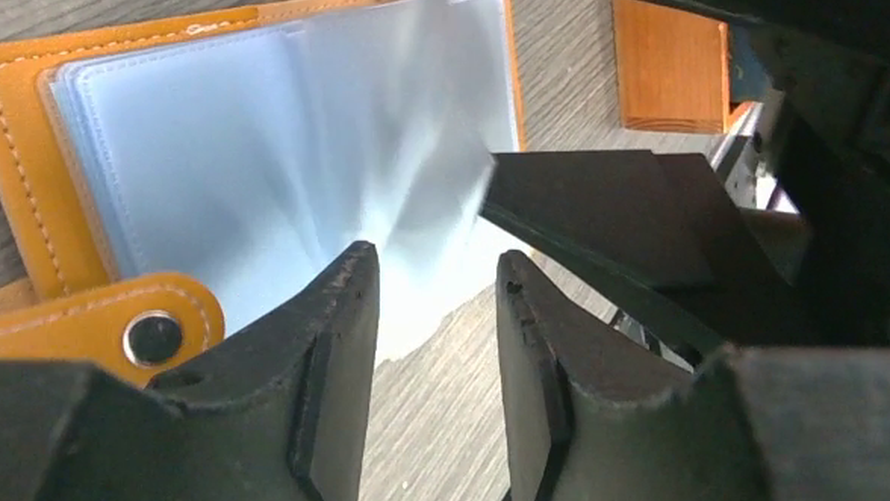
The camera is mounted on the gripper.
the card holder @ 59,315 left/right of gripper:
left
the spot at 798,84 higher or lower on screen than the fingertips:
higher
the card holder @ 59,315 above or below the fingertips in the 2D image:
below
